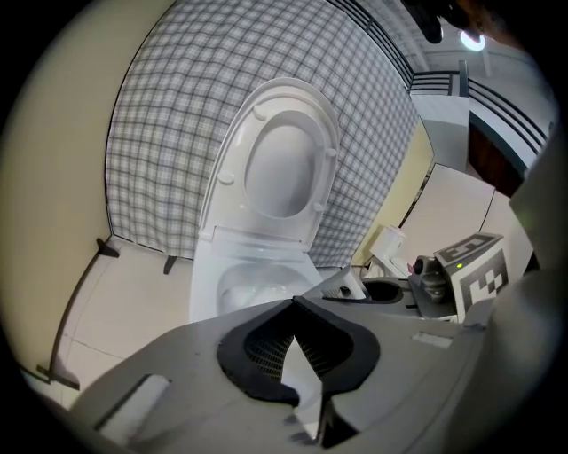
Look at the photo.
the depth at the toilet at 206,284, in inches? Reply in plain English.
The range from the camera to the toilet at 206,284 is 9.4 in.
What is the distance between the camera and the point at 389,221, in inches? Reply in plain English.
The distance between the lens and the point at 389,221 is 48.2 in.
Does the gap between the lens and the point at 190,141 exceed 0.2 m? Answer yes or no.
Yes
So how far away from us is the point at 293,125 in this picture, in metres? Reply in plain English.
Relative to the camera, the point at 293,125 sits at a depth of 0.365 m.
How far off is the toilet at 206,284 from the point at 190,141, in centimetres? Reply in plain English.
Between the point at 190,141 and the toilet at 206,284, the distance is 56.7 cm.
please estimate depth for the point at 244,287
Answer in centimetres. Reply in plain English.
In camera coordinates, the point at 244,287 has a depth of 40.4 cm.
